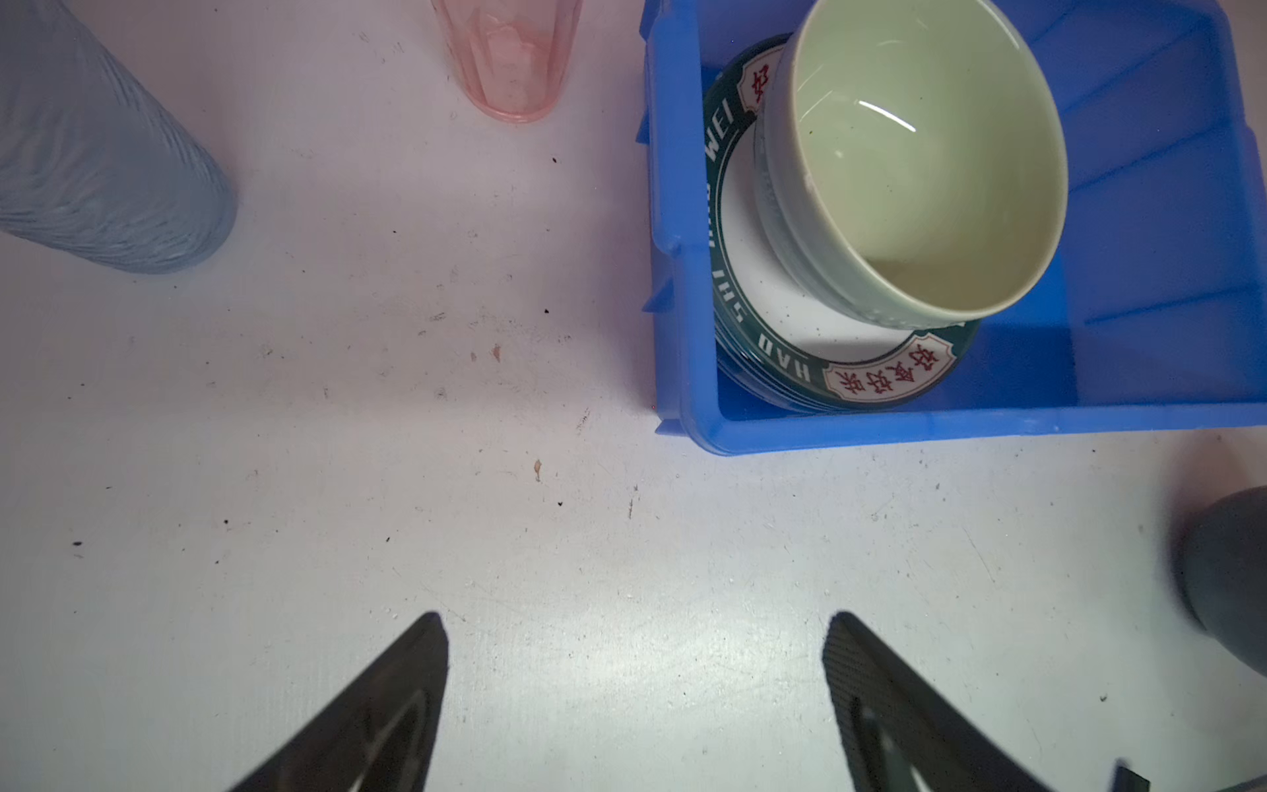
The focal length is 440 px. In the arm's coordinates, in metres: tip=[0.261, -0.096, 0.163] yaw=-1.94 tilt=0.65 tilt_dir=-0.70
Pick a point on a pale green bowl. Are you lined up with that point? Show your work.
Pale green bowl: at (919, 157)
Spot straight below the gripper: (563, 531)
Offset right in the image ≈ 0.188 m
Offset up in the image ≈ 0.193 m
Image right, in the arm's axes = (cos(yaw), sin(yaw)) = (cos(-1.94), sin(-1.94)) = (-0.361, -0.933)
Image up, in the arm's axes = (-sin(yaw), cos(yaw)) = (0.933, -0.361)
Move = offset right * image right + offset up * image up = 0.188 * (-0.361, -0.933) + 0.193 * (0.933, -0.361) = (0.112, -0.245) m
Goal = tip + move = (0.261, -0.096) + (0.112, -0.245) = (0.373, -0.341) m
Length of the move = sqrt(0.112^2 + (-0.245)^2) = 0.269 m
Lined up (within 0.02 m)? 0.269 >= 0.02, so no
